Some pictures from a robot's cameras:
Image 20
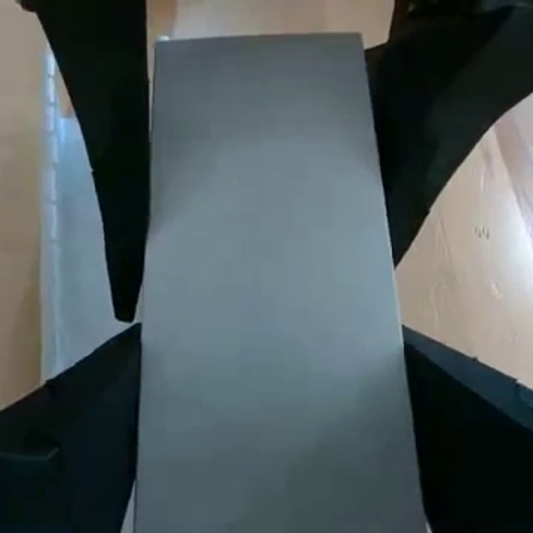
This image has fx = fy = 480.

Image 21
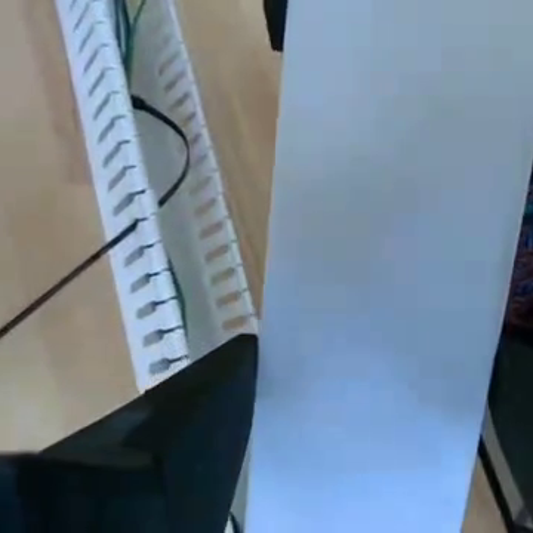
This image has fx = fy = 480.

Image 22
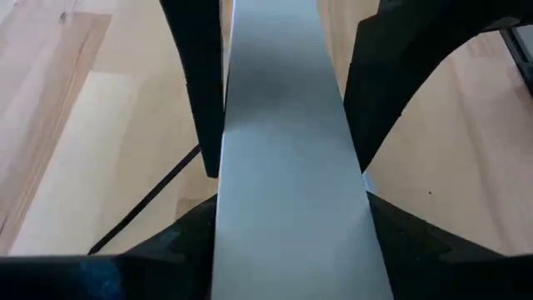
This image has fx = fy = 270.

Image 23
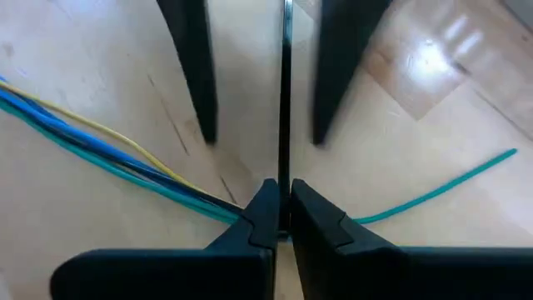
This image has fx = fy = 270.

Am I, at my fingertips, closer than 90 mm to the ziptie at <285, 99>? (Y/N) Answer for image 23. Y.
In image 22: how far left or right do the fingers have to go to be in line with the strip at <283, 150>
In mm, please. 5 left
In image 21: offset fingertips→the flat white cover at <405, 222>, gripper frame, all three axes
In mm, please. 5 right; 32 up; 6 back
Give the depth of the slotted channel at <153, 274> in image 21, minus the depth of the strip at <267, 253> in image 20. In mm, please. 138
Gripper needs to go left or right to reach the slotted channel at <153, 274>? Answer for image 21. left
